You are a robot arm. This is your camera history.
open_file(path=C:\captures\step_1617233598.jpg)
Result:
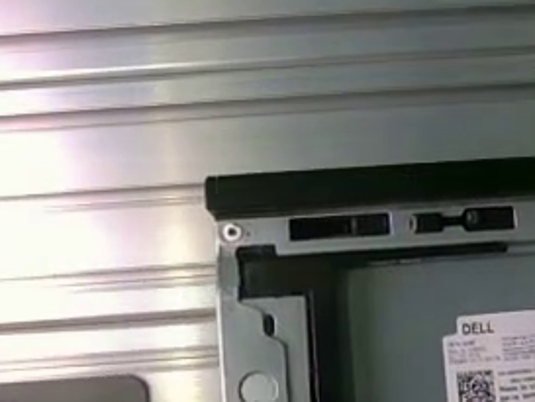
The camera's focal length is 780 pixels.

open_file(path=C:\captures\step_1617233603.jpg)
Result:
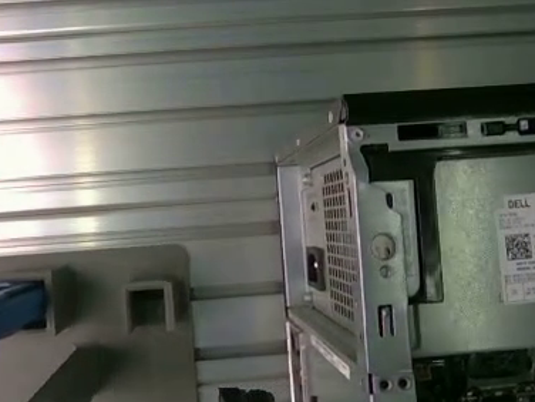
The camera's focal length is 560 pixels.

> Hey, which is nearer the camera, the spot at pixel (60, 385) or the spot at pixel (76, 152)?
the spot at pixel (60, 385)
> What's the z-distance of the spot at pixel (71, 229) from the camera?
0.361 metres
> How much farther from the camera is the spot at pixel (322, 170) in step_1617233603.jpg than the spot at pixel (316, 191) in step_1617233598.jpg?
0.104 metres
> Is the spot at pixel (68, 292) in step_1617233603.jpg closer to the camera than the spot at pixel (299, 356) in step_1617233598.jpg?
no
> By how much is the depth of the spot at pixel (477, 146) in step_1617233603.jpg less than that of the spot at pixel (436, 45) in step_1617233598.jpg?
0.166 metres
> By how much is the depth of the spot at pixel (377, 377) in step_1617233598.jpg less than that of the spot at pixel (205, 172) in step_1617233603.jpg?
0.166 metres
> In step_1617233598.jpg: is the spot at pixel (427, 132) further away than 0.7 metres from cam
no
